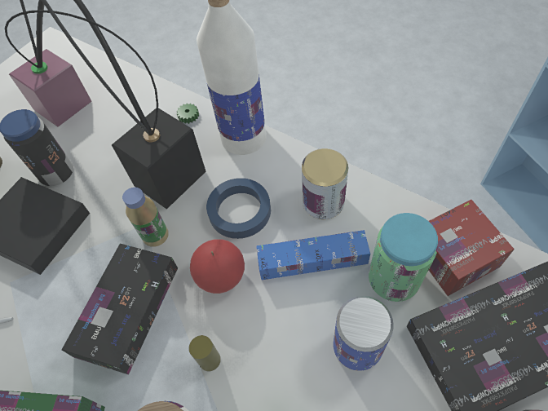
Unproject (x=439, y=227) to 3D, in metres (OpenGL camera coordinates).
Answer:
(0.255, -0.033, -0.724)

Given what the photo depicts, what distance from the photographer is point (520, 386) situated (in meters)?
0.624

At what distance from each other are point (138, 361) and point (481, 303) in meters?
0.512

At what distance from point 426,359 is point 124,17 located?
88.60 inches

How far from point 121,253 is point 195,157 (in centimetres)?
20.2

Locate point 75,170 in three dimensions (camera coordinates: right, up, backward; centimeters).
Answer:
(-36.7, 6.4, -91.2)

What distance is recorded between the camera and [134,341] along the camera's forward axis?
69.6cm

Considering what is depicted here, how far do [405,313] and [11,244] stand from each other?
636 millimetres

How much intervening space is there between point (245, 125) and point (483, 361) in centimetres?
52.9

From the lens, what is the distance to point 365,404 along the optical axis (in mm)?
660

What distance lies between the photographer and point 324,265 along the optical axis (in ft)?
2.471

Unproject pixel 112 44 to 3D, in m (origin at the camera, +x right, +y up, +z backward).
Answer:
(-0.746, 0.748, -2.272)

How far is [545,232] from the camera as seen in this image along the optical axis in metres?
1.605

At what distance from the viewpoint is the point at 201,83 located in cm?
210.2

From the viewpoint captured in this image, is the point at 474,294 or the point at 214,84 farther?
the point at 214,84

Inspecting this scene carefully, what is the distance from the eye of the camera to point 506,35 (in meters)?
2.158

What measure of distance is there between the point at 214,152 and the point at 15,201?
34.7 centimetres

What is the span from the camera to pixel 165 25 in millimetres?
2325

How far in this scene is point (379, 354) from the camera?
2.061 feet
